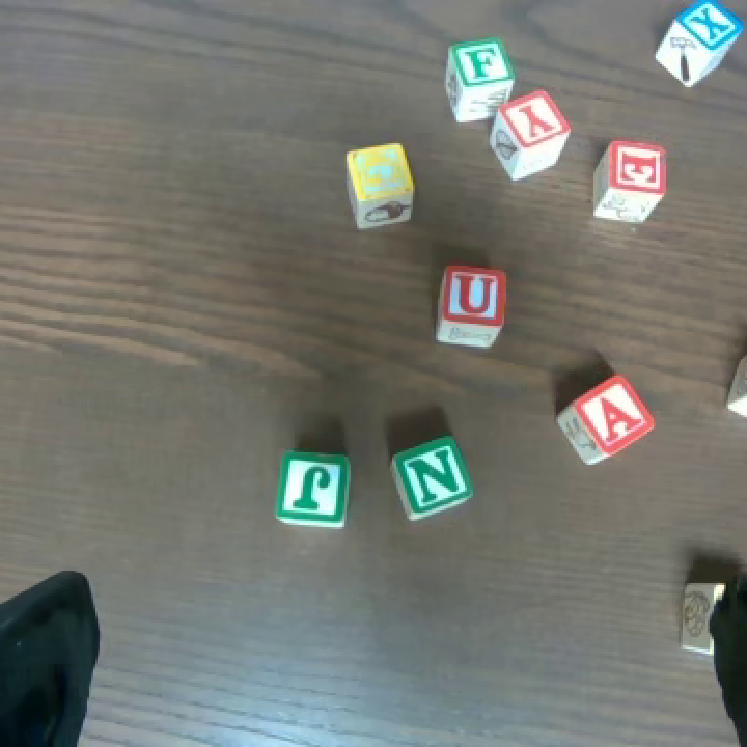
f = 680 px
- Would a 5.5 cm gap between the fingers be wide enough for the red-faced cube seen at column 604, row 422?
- yes
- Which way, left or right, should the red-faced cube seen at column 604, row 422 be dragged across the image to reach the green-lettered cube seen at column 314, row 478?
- left
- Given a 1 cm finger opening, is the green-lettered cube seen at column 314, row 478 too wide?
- yes
